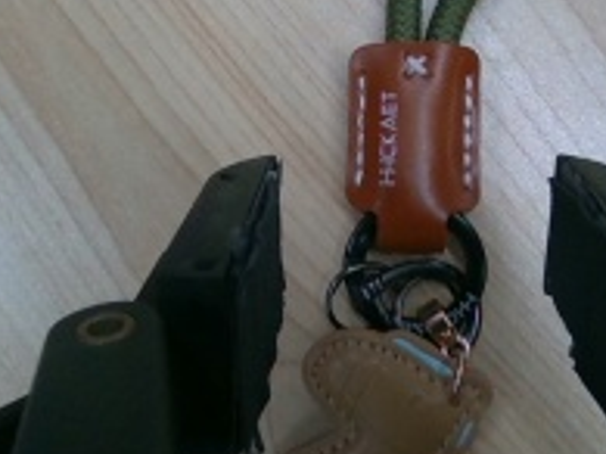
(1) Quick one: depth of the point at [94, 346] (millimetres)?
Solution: around 69 millimetres
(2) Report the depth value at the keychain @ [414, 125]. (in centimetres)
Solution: around 12.4 centimetres
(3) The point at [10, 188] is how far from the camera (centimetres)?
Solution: around 14.8 centimetres
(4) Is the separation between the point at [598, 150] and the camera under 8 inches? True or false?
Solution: true
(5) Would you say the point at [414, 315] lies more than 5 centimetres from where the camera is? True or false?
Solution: true
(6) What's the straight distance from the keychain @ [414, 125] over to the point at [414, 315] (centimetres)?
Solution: around 3.7 centimetres
